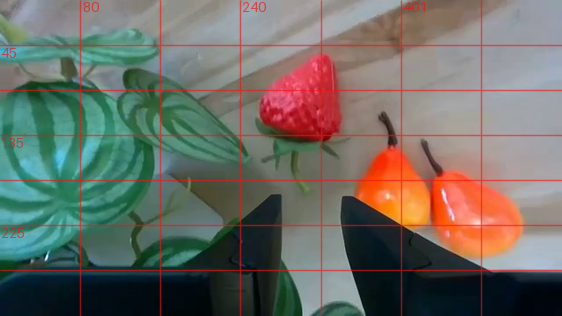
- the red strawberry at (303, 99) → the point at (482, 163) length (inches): 3.3
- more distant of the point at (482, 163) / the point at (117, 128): point at (482, 163)
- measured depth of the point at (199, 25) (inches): 4.9
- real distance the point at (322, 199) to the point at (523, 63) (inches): 4.0
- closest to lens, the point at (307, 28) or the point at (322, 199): point at (307, 28)
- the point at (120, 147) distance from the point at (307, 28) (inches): 3.2
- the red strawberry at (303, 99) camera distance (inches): 4.1
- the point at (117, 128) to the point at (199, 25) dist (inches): 2.4
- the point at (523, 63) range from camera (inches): 3.9
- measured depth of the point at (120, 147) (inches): 3.6
